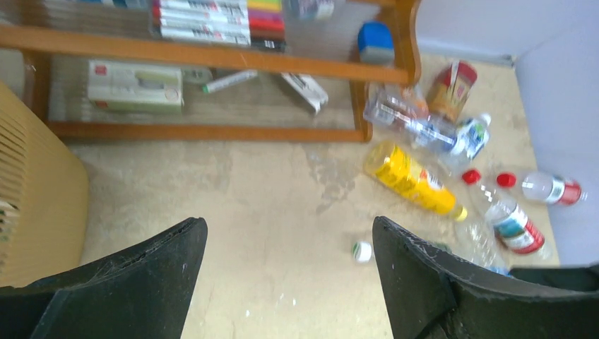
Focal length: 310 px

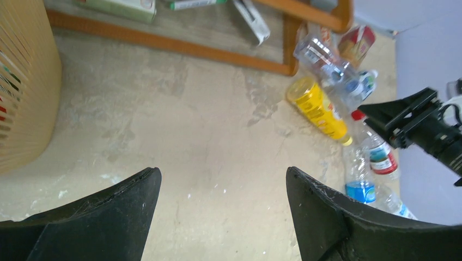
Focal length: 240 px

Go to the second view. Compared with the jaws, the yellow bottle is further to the right in the image.
